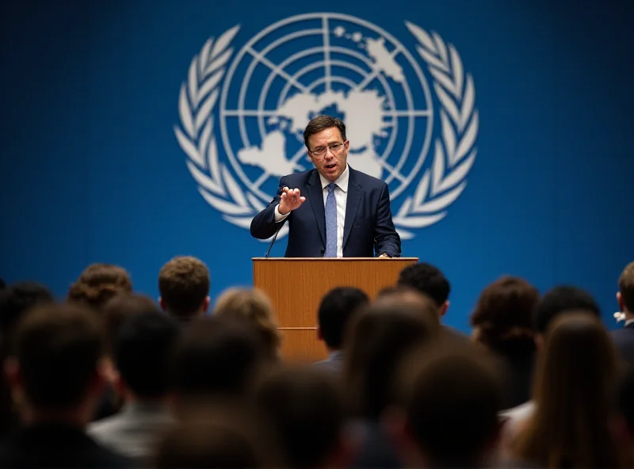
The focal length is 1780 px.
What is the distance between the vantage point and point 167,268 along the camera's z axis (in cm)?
741

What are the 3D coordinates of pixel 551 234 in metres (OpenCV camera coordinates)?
(2.02, 0.00, 15.32)

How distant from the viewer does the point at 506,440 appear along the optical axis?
473 cm

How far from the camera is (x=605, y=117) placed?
50.5ft

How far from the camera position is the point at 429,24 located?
596 inches

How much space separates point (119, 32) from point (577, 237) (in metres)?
4.33

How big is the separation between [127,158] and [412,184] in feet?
8.09

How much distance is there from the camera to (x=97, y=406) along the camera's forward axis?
5711mm

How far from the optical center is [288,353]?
916 centimetres

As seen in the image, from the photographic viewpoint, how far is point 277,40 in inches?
594

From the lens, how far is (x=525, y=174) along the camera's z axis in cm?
1527

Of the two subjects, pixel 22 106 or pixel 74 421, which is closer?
pixel 74 421

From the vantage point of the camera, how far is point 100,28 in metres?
15.3

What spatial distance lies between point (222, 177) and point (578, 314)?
35.3 feet

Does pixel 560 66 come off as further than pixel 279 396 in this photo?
Yes

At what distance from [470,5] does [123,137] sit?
10.5ft

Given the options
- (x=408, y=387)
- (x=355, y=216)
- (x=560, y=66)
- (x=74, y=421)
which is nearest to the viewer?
(x=408, y=387)

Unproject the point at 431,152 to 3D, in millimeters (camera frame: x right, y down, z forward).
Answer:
(972, -696, 15102)

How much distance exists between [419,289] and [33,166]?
27.5ft

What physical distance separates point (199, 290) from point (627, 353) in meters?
1.83

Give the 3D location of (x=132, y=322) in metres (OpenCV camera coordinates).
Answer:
(-0.48, 0.23, 4.67)

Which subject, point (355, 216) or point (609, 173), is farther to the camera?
point (609, 173)

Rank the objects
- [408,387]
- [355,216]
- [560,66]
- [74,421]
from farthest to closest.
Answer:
[560,66] > [355,216] > [74,421] > [408,387]
